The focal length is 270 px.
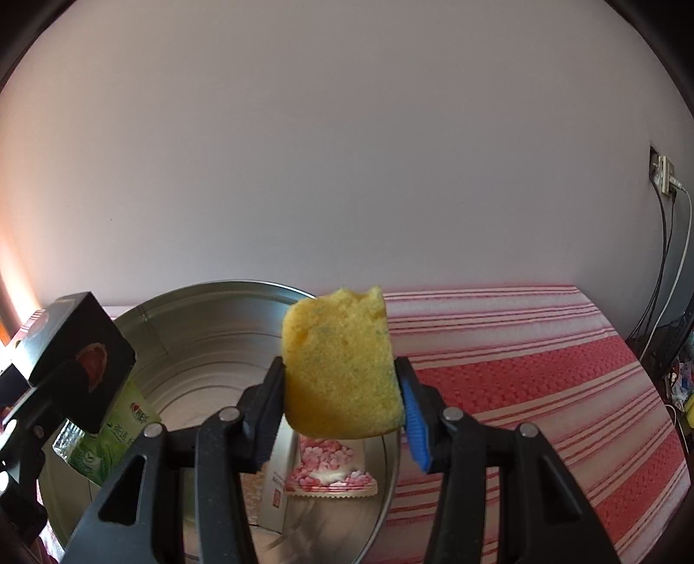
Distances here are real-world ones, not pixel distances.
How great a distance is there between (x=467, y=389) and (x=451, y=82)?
281 mm

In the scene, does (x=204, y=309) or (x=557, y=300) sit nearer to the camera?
(x=204, y=309)

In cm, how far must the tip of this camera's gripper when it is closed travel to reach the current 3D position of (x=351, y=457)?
5.5

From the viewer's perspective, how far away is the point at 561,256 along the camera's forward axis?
278mm

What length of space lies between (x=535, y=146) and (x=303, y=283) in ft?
1.05

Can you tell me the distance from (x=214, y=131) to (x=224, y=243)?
12.7 centimetres

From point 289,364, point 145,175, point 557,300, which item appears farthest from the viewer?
point 557,300

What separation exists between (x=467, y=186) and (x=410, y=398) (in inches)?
9.36

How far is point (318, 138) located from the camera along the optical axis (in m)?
0.22

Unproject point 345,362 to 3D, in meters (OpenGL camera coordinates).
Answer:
(0.002, -0.026, -0.105)

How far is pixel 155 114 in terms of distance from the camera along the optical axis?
18.4 cm

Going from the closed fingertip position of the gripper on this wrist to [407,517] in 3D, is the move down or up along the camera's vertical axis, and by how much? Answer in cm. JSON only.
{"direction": "down", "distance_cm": 9.5}

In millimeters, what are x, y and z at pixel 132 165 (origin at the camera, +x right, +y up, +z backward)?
(-245, 154, -215)

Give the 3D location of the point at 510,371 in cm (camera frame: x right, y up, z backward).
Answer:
(15.5, -6.8, -20.0)

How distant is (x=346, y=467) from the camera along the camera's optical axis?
127 mm

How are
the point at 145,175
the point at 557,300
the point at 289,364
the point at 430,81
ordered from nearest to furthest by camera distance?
the point at 289,364 < the point at 430,81 < the point at 145,175 < the point at 557,300

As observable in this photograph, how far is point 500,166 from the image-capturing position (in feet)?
0.73

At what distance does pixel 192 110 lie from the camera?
7.46 inches

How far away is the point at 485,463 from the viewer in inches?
2.07

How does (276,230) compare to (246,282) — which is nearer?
(246,282)

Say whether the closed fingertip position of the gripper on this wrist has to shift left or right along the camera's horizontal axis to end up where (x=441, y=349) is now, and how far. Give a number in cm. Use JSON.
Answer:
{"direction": "right", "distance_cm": 9.3}

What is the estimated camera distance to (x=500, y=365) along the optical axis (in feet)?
0.68

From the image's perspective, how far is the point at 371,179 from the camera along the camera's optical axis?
24.0 centimetres

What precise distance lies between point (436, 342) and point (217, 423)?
21.3cm

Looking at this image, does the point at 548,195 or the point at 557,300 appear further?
the point at 557,300

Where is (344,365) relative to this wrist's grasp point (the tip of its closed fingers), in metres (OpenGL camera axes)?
(0.001, 0.009, 0.025)

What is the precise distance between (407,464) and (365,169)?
24.8cm
